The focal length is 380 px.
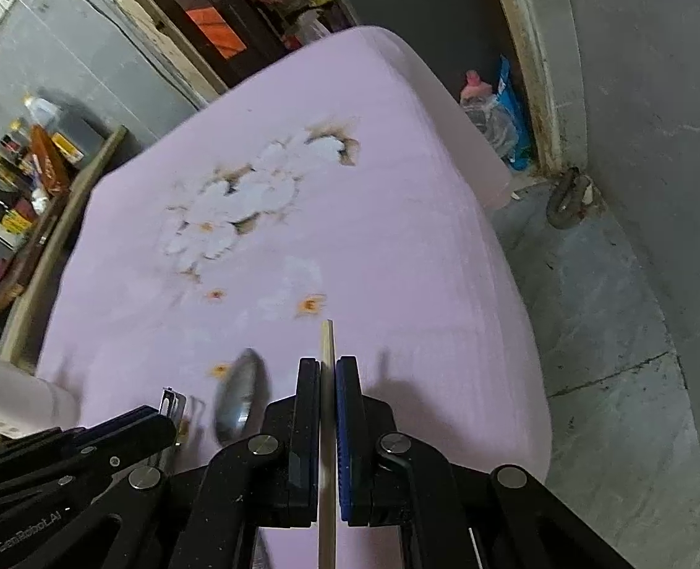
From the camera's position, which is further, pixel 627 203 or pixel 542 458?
pixel 627 203

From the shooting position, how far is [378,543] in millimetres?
116

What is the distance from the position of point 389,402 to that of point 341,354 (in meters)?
0.033

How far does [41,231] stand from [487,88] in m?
1.269

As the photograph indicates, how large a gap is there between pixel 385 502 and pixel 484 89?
1.260m

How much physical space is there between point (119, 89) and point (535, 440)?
3.144 ft

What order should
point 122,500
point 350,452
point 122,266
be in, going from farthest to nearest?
point 122,266 → point 350,452 → point 122,500

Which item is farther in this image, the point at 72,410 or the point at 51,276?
the point at 51,276

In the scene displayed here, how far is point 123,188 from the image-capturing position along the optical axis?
43.7 cm

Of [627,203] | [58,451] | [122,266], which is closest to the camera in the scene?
[58,451]

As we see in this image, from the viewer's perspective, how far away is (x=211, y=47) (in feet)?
2.456

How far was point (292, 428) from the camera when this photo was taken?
8.9 centimetres

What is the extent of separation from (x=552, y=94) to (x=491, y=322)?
879 millimetres

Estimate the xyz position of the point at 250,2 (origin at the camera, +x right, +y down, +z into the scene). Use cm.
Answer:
(-39.1, -117.4, 121.9)

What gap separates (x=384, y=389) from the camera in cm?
15.2

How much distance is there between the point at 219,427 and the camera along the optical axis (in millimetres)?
174

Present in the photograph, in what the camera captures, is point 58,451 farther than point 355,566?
Yes

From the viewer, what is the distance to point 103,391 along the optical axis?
0.802ft

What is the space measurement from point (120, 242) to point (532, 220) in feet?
3.258

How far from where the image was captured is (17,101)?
0.602m

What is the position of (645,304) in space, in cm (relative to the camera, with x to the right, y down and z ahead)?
(71.1, 5.5, 70.7)

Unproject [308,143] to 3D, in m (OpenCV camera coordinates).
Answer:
(-0.031, -0.109, 0.279)

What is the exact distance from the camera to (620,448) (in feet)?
1.973
